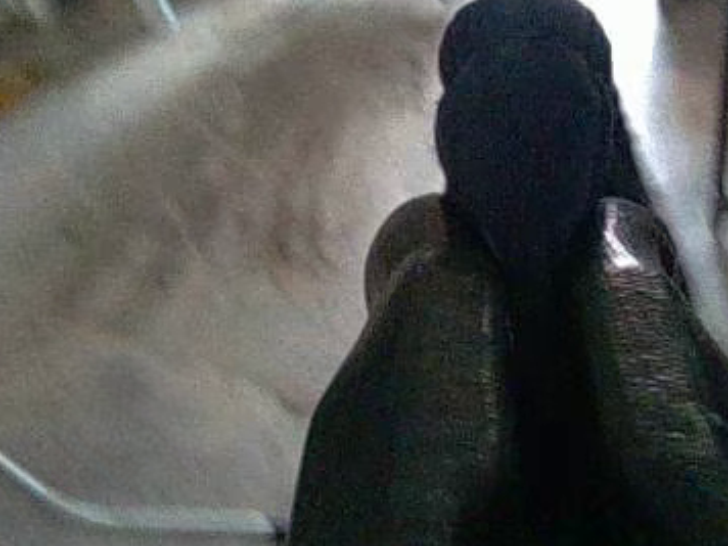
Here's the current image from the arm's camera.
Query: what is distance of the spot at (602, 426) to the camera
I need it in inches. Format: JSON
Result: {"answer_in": 2.5}
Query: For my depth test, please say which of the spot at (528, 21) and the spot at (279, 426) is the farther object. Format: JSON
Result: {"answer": "spot at (279, 426)"}
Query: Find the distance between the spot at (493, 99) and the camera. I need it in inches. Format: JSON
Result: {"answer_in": 3.0}
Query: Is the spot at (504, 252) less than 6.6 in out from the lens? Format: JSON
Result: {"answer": true}
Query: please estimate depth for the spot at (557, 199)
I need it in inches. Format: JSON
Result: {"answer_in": 3.0}
